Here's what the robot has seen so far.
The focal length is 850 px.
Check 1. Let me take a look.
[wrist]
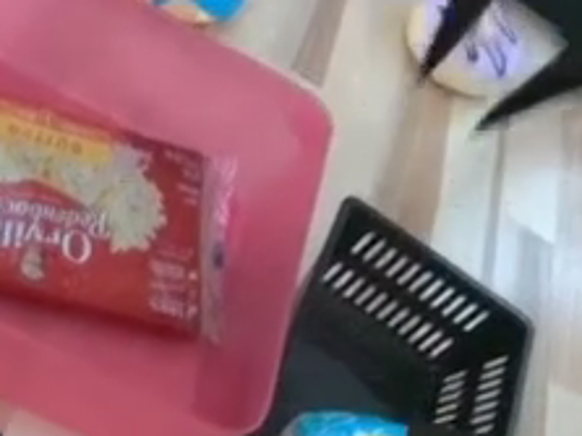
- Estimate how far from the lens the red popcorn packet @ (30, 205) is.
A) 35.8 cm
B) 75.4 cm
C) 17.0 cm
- A
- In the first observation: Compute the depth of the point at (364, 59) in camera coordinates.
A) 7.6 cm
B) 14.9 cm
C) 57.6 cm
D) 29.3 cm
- C
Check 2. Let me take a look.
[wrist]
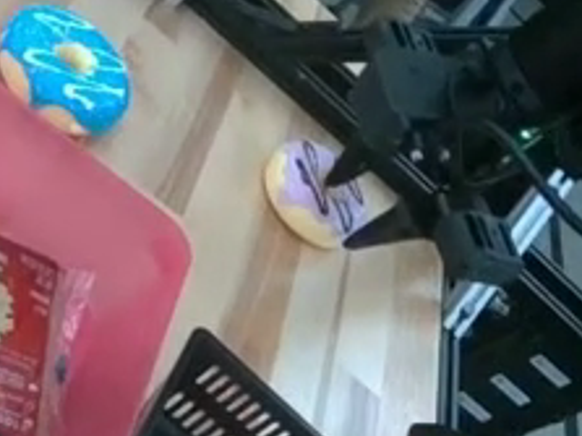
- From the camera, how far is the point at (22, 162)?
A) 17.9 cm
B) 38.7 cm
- B
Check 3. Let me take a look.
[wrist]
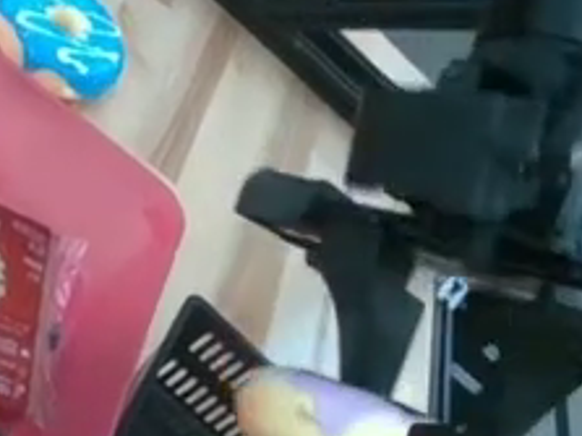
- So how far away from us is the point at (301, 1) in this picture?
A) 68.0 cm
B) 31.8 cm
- A
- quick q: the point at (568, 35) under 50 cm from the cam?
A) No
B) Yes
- B
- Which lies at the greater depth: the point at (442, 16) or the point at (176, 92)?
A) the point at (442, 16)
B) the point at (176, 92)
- A
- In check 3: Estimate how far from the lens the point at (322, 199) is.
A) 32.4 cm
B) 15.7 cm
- A
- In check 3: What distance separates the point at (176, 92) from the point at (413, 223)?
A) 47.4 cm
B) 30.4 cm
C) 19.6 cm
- B
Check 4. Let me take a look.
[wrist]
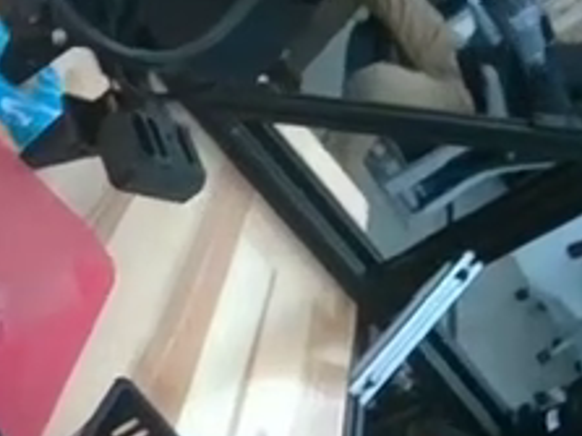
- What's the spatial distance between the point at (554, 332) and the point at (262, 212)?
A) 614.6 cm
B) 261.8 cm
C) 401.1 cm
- C
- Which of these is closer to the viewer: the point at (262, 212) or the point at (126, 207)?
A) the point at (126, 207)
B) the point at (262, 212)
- A
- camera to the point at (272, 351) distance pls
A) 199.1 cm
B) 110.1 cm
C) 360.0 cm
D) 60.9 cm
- D
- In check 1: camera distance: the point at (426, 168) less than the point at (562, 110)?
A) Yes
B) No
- A
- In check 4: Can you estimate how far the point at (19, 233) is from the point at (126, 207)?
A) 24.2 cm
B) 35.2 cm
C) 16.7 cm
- C
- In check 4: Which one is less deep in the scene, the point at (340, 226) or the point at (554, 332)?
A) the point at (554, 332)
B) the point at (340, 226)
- B
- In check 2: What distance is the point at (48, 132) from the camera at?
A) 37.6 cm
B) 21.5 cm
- A
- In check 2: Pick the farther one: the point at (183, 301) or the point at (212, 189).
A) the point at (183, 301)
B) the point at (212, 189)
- B
